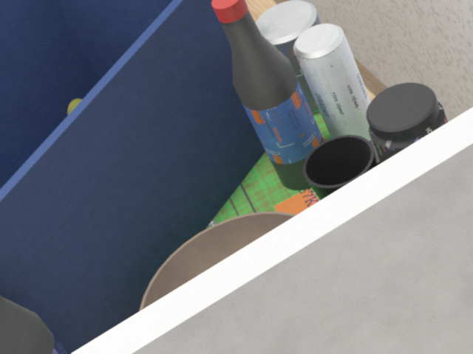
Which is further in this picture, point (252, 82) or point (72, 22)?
point (72, 22)

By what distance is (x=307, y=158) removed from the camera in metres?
1.047

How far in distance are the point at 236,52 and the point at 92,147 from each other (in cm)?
16.5

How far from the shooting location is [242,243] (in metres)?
1.066

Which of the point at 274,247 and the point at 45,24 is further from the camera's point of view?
the point at 45,24

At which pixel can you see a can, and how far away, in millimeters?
(334, 80), 1100 millimeters

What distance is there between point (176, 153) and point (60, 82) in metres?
0.304

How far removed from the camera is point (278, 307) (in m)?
0.498

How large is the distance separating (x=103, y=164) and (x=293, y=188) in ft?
0.725

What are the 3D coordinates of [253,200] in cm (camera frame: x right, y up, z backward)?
(1.8, -2.5, -116.6)

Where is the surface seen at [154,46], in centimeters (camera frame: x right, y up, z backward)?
(-7.9, 12.6, -105.7)

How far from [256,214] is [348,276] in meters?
0.547

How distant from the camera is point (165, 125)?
108.8 cm

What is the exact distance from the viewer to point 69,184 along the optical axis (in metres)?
1.005

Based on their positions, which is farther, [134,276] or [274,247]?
[134,276]

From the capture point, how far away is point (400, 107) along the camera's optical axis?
99.1 cm

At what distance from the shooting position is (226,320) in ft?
1.605

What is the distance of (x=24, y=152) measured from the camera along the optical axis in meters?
1.328
